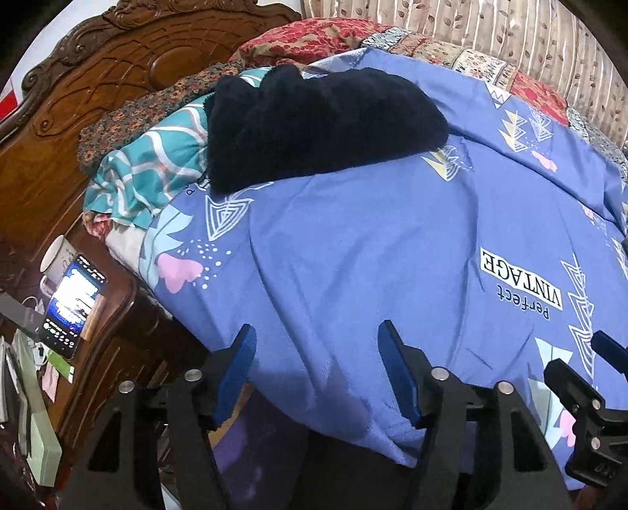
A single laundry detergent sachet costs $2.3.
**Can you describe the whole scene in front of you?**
A bed with a carved wooden headboard is covered by a printed sheet, with a dark fuzzy item lying near the pillows and folded patterned fabrics. A wooden nightstand on the left holds a mug, a lit phone-like screen and some clutter. Black and blue gripper jaws reach in from the bottom and right edges.

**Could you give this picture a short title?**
Bedside View with Grippers

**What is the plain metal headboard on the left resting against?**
The headboard isn't metal; it's carved brown wood.

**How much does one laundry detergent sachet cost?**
$2.3

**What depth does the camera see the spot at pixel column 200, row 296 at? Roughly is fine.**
26 centimetres

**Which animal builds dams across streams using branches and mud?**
The beaver

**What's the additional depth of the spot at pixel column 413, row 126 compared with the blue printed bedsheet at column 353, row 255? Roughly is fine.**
10 centimetres

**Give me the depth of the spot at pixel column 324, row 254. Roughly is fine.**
28 centimetres

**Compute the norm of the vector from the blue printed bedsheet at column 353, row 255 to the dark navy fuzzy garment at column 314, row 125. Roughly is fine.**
23 centimetres

